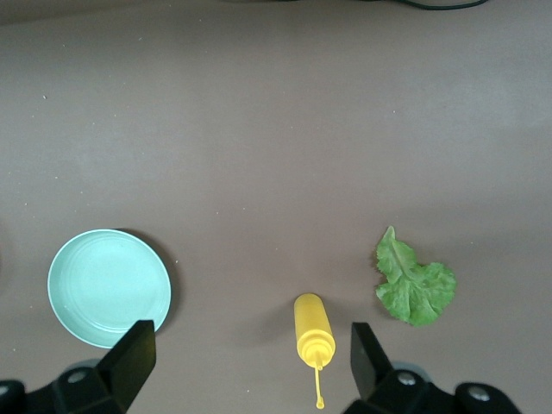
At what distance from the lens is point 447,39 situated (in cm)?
49.6

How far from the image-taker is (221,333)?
1.836 ft

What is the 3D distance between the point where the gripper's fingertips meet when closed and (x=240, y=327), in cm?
42.1

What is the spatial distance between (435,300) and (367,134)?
28.9 cm

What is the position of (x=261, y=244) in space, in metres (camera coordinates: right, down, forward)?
(-0.027, 0.058, 0.539)

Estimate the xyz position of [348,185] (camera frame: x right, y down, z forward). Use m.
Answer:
(0.111, -0.036, 0.525)

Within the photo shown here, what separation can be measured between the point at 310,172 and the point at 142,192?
270 mm

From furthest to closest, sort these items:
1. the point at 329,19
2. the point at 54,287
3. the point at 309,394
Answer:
the point at 309,394 > the point at 54,287 > the point at 329,19

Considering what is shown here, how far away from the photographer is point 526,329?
1.800 ft

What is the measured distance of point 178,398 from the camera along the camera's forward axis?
1.888 feet

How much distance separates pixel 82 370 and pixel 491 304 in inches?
24.00

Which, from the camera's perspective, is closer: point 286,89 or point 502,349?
point 286,89

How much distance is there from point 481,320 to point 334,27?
1.725 ft

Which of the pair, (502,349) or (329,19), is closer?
(329,19)

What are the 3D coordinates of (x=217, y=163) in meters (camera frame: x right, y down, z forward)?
(-0.095, -0.071, 0.525)

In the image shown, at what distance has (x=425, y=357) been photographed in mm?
558

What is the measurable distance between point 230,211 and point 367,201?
218 millimetres

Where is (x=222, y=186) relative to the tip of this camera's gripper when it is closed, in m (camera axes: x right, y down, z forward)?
(-0.077, -0.094, 0.365)

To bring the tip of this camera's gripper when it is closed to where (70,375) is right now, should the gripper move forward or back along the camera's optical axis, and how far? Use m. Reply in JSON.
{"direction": "back", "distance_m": 0.059}

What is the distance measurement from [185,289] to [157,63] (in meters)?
0.36

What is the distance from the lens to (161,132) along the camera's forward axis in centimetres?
52.1

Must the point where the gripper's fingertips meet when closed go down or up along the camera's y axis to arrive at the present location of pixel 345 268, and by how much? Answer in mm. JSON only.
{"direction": "down", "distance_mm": 38}

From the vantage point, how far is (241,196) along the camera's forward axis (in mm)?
530

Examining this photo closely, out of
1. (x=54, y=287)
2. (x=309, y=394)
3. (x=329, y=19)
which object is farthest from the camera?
(x=309, y=394)

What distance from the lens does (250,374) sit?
1.863 feet

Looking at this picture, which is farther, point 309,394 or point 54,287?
point 309,394

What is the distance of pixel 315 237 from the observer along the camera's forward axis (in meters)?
0.54
